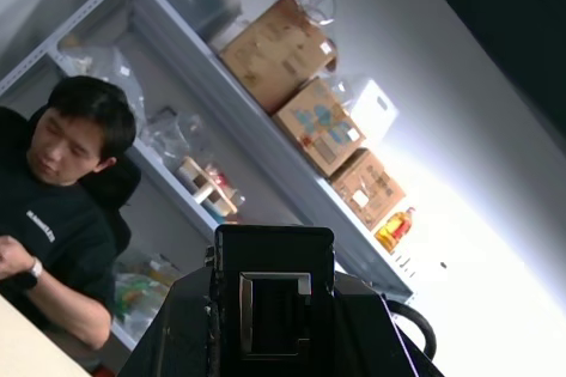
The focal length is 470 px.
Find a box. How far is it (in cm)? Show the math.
Position in the image: (315, 120)
Edge pixels: (296, 97), (349, 156)
Span in the image = sqrt((349 - 296)^2 + (156 - 97)^2) = 79 px
True span: about 26.6 cm
Distance = focal length * true span / span in the image = 470 * 26.6 / 79 = 158.3 cm
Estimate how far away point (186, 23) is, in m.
1.448
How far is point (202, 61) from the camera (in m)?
1.502
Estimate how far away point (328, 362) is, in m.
0.081
